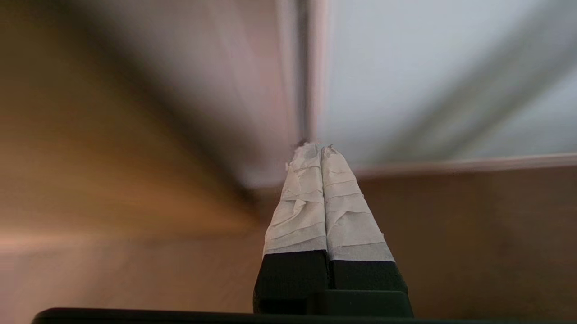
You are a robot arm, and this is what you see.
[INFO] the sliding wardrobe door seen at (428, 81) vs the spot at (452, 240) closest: sliding wardrobe door seen at (428, 81)
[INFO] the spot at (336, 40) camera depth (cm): 33.9
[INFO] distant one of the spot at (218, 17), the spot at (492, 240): spot at (492, 240)
